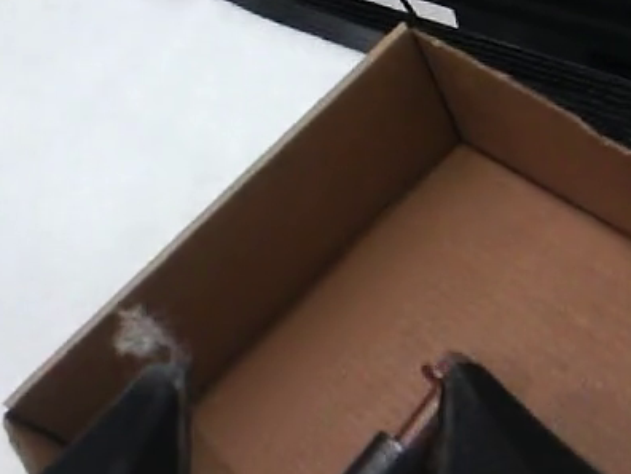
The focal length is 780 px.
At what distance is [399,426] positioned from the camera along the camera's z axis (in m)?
0.207

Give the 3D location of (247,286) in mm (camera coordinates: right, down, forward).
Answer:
(-20, 14, 227)

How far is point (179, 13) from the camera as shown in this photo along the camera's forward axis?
35.1 cm

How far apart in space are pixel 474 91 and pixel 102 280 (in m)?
0.148

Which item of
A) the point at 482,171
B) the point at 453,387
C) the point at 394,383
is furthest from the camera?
the point at 482,171

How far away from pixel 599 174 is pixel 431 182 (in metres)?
0.063

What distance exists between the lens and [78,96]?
13.70 inches

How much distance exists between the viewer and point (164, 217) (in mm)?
284

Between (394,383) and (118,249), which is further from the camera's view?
(118,249)

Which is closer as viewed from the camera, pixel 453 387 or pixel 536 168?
pixel 453 387

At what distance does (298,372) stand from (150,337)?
4.4 centimetres

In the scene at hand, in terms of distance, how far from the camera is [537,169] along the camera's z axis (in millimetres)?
219

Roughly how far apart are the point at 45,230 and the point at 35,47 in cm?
12.6

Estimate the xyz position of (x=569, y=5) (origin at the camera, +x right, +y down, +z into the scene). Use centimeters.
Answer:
(9.3, -8.5, 28.6)

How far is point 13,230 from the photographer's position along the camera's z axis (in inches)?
12.39

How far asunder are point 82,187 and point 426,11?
0.526 feet

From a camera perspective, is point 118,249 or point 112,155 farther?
point 112,155

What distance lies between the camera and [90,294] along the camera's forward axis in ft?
0.914

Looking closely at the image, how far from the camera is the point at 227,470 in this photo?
0.721 feet

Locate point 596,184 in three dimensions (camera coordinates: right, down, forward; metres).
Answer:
(0.070, -0.013, 0.197)

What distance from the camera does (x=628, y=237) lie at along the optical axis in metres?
0.208

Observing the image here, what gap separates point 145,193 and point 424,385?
0.138 m

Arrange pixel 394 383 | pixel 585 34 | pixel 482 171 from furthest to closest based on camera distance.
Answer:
pixel 585 34 → pixel 482 171 → pixel 394 383
